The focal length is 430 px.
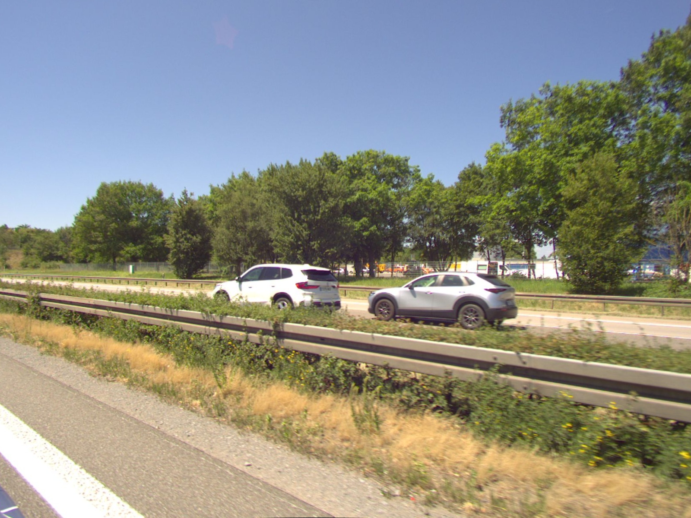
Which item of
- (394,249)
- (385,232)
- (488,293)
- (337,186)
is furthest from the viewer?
(394,249)

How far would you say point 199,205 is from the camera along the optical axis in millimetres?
45754

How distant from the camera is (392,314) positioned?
9577 mm

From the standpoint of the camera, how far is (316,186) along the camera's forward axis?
33.4 metres

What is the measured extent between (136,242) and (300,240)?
182ft

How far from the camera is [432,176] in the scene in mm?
44459

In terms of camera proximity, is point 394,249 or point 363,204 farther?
point 394,249

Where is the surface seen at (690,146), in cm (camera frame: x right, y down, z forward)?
(2179, -692, 2889)

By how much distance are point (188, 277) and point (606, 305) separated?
41669mm

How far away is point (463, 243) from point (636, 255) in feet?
90.1

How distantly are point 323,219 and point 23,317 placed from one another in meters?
25.1

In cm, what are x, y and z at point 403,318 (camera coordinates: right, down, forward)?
(124, 124, 938)

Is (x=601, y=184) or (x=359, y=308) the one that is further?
(x=601, y=184)

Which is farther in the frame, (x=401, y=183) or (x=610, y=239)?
(x=401, y=183)

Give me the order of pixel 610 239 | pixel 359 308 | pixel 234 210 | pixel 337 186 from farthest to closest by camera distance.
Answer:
pixel 234 210
pixel 337 186
pixel 610 239
pixel 359 308

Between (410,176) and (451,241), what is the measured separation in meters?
10.1

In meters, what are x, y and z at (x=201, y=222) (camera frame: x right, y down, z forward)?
(-15.06, -3.73, 44.02)

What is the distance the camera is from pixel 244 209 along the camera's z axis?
38.7 m

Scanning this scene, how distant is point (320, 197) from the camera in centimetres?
3406

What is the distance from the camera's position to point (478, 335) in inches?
414

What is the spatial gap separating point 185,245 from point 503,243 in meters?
32.6

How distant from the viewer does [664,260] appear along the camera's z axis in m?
22.3

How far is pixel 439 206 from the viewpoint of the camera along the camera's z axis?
44.9 m
